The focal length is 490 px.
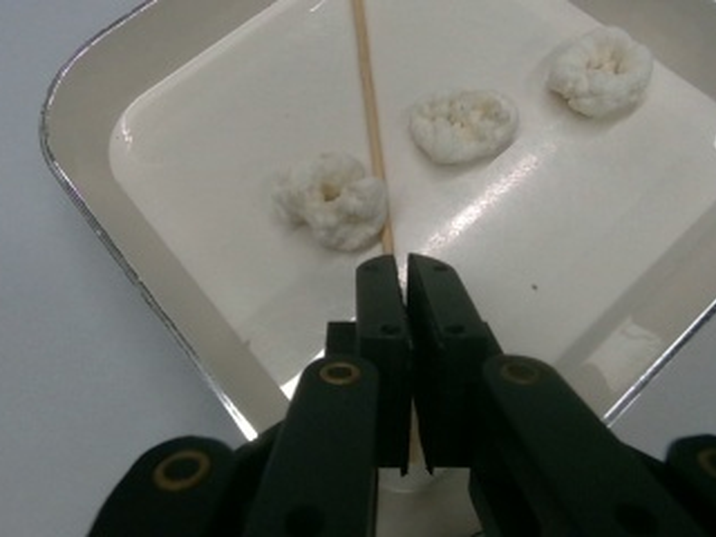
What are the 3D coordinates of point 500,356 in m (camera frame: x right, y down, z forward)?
(0.021, 0.013, 0.072)

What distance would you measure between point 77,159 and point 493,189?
0.349 feet

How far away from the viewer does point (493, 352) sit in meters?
0.074

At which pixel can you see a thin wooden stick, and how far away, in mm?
(370, 106), 135 mm

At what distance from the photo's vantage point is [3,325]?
12.1cm

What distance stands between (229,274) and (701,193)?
119 mm

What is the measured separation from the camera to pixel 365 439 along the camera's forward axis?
0.057 metres

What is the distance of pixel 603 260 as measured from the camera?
0.383ft

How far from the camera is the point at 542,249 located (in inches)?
4.66

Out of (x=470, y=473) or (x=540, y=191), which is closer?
(x=470, y=473)

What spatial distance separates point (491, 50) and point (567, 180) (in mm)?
46

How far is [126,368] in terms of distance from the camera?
116mm

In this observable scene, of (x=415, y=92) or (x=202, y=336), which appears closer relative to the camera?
(x=202, y=336)

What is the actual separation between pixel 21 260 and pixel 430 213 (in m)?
0.108

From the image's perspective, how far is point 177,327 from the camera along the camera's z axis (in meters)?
0.099

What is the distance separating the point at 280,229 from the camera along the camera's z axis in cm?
12.4

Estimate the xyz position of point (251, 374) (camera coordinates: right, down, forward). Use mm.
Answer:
(-24, 24, 108)

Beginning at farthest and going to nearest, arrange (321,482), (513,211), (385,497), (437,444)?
(513,211), (385,497), (437,444), (321,482)
